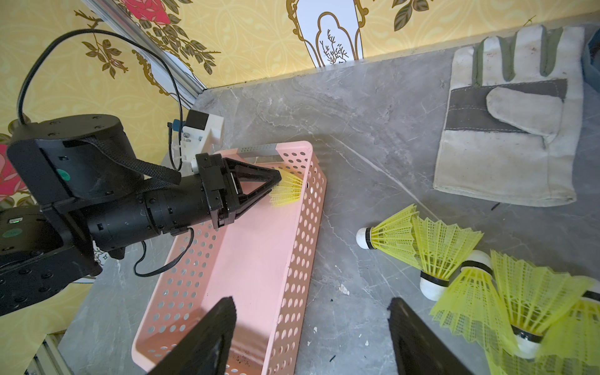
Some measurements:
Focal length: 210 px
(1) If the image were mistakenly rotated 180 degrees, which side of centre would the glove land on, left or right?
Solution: left
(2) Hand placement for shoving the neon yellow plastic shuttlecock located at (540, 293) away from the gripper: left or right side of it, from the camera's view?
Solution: left
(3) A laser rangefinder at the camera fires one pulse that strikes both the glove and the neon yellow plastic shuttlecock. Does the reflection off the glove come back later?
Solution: yes
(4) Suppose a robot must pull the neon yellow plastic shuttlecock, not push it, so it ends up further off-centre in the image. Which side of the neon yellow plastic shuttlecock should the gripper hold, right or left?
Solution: right
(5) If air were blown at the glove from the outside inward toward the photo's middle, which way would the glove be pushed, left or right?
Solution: left
